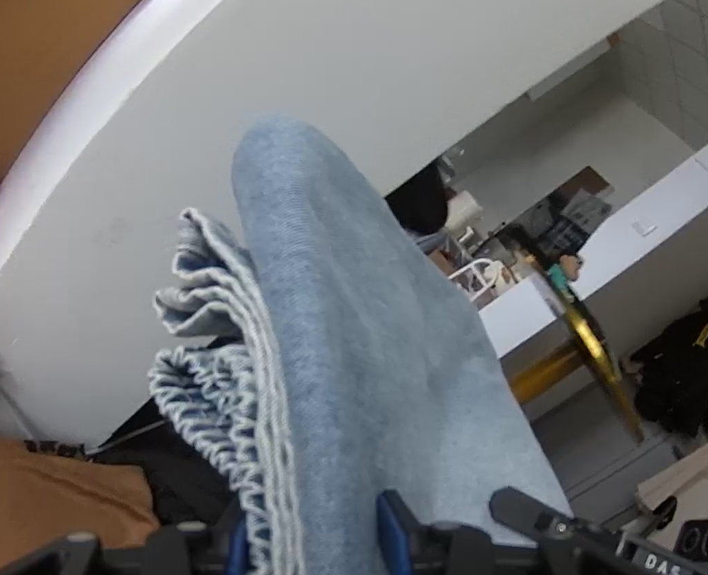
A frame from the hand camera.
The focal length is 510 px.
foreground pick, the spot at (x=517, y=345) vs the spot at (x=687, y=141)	The spot at (x=517, y=345)
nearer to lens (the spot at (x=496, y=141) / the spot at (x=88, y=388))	The spot at (x=88, y=388)
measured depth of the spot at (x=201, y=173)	0.36m
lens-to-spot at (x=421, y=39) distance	0.34m
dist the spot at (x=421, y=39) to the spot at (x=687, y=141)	2.89m
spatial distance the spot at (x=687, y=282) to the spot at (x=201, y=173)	2.28m
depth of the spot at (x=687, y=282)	1.97m
